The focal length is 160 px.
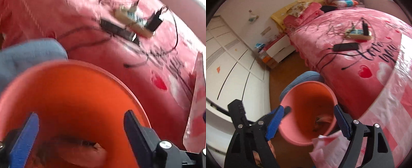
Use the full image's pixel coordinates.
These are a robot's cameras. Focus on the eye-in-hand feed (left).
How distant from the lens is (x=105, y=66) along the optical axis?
341 mm

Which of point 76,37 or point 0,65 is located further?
point 76,37

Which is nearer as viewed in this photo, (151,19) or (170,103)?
(170,103)

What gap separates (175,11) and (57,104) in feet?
9.308

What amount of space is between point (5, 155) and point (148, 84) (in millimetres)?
304

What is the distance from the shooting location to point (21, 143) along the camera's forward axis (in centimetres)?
9.0

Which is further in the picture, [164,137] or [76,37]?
[76,37]

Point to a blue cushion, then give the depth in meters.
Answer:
[1, 80], 0.195 meters

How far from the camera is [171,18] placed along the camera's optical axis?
1.189 meters

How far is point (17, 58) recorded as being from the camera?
0.703 feet

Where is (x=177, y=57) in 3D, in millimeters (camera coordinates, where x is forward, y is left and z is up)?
(590, -311, 103)

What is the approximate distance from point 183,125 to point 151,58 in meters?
0.208

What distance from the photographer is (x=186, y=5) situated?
2211mm

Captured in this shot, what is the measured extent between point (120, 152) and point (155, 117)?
10.5 cm

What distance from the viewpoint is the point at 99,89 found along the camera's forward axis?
9.87 inches

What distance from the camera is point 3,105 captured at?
0.422ft

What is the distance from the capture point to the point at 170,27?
0.868m

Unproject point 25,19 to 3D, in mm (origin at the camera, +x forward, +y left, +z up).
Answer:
(438, 251, 213)
